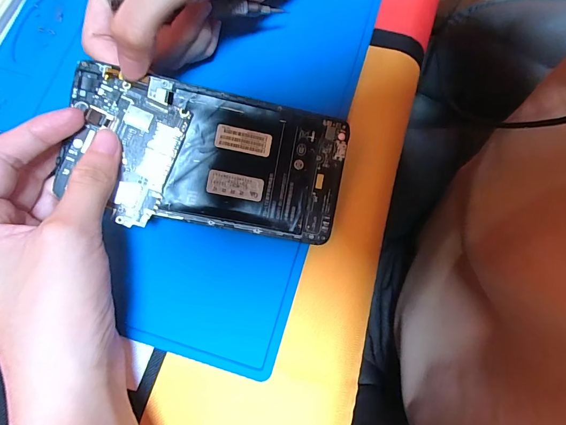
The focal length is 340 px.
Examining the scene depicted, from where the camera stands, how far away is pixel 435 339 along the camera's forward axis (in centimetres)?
34.6

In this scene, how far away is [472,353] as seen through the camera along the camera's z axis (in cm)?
31.8

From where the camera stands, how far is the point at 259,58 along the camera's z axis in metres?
0.233

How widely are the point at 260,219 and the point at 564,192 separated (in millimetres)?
233

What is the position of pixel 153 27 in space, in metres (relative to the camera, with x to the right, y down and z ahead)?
(-0.058, -0.083, 0.154)

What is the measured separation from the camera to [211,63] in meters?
0.225

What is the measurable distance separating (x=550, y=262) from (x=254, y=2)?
0.264 m

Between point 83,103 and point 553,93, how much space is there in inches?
12.76

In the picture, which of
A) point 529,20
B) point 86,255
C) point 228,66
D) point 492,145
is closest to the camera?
point 86,255

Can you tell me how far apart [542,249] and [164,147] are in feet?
0.896

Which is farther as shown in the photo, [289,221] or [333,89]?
[333,89]

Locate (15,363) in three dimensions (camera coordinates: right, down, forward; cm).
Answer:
(-9.7, 5.5, 12.6)

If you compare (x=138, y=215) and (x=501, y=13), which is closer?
(x=138, y=215)

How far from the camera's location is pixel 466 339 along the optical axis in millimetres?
327

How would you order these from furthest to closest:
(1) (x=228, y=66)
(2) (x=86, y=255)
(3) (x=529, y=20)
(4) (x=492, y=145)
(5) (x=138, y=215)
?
(3) (x=529, y=20), (4) (x=492, y=145), (1) (x=228, y=66), (5) (x=138, y=215), (2) (x=86, y=255)

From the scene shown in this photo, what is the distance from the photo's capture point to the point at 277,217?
19.5cm

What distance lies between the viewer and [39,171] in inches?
7.02

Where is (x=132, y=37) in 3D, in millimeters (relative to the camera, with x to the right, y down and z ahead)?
(-66, -77, 151)

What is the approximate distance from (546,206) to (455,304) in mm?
127

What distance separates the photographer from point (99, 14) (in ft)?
0.589

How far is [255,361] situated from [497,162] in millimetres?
287

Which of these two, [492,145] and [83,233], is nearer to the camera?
[83,233]

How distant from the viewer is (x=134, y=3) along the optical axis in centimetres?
15.0
